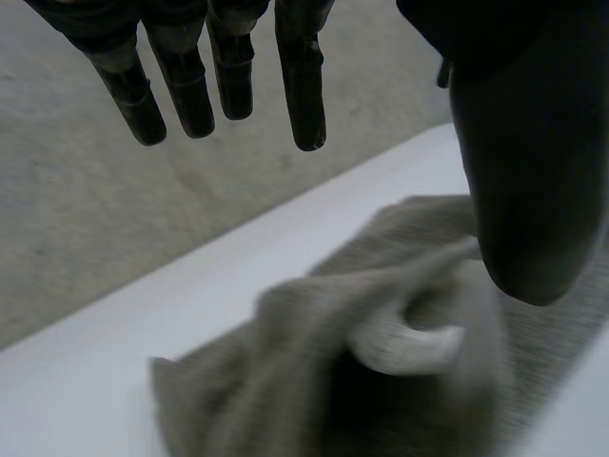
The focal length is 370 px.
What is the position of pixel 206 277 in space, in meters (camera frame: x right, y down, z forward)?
(-0.136, 0.063, 0.511)

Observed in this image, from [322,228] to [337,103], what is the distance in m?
0.351

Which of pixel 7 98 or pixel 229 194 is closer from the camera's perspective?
pixel 7 98

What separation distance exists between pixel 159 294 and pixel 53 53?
35.8 centimetres

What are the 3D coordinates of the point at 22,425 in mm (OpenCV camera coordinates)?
(-251, 172, 329)

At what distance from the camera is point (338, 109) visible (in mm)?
776

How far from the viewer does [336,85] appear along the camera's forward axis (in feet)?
2.520

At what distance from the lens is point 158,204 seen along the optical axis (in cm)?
59.7

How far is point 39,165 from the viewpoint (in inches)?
19.93

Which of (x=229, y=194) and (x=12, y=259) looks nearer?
(x=12, y=259)

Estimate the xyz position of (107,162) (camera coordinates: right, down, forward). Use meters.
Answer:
(-0.295, -0.103, 0.552)

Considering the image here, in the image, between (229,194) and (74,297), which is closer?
(74,297)

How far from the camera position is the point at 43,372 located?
407 millimetres

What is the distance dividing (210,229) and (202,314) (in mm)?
260

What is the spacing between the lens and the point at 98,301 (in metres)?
0.559

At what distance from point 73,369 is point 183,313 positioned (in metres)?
0.122

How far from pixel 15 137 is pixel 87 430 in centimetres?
40.3

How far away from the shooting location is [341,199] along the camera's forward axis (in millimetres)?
643

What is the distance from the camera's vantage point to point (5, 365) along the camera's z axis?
1.502ft

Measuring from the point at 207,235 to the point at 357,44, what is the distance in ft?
1.673

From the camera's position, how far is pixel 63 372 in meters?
0.393
